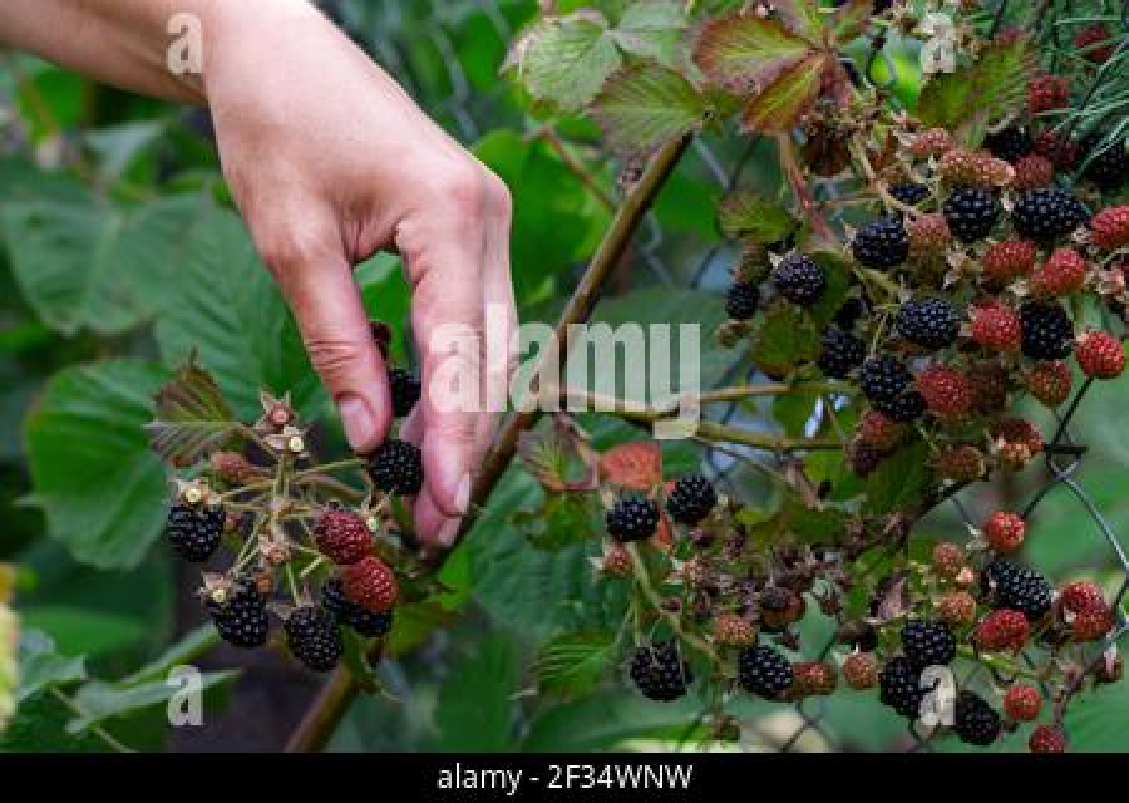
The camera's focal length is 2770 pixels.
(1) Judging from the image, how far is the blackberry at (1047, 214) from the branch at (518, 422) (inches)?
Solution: 8 inches
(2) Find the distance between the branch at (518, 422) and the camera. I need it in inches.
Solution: 35 inches
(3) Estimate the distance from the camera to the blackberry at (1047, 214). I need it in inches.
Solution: 29 inches
